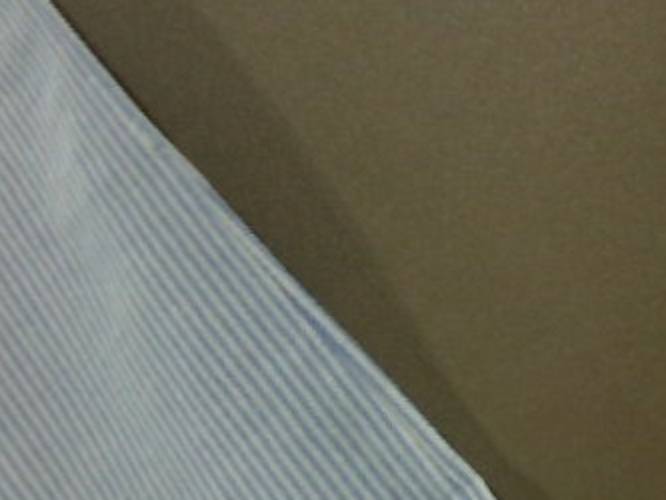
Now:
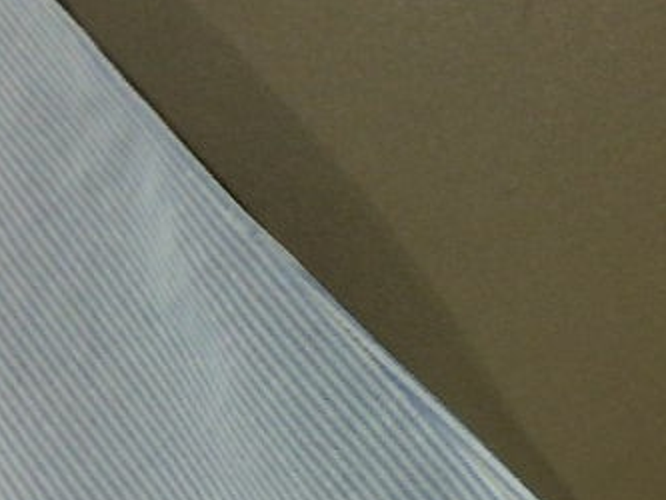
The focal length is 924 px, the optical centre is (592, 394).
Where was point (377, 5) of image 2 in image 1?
out of view
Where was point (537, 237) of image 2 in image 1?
[465, 164]
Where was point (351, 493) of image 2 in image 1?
[253, 435]
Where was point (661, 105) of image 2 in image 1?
[604, 25]
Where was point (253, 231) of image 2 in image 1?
[159, 147]
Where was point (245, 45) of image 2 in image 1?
out of view
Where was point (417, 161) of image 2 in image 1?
[339, 77]
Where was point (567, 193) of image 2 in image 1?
[499, 117]
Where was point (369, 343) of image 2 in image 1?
[279, 273]
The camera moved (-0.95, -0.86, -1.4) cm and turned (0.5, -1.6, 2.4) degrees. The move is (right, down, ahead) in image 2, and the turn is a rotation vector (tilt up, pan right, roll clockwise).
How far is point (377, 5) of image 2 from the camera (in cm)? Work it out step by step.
Match in image 1: out of view, so can't triangulate
Estimated depth ~ 19.6 cm
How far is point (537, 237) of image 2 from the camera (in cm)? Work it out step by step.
Match in image 1: (465, 164)
Lens distortion: small
Without the rotation = (465, 164) rotated by (-0.5, 1.6, -2.4) degrees = (482, 178)
Shift in y = 178 - 237 = -59 px
Pixels from centre = 178 - 394 = -216 px
Depth = (focal length * move down - pixels from centre * move ahead) / shift = (924 * (-0.86) - (-216) * (-1.4)) / (-59) = (-794.64 - 302.4) / (-59) = -1097.04 / (-59) = 18.6 cm
